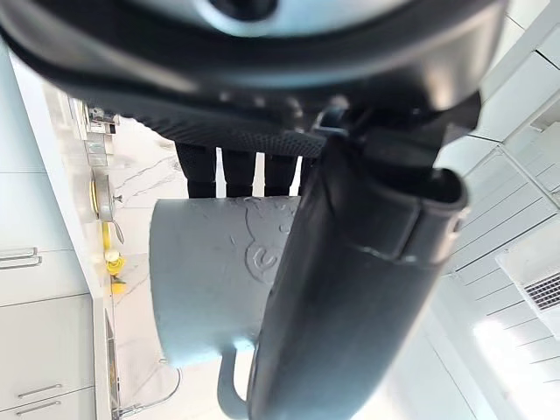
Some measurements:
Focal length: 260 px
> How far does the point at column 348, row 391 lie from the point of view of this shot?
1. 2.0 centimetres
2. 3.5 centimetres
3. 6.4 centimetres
3.
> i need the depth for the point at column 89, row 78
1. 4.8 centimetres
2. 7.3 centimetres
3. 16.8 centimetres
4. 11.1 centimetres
1.
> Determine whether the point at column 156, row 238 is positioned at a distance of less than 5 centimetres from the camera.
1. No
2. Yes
1.
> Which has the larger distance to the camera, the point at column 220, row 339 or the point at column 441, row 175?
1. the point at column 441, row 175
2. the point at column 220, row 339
2.
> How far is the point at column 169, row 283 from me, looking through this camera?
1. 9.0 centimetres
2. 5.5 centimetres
1.
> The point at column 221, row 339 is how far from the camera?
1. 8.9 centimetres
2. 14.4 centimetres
1.
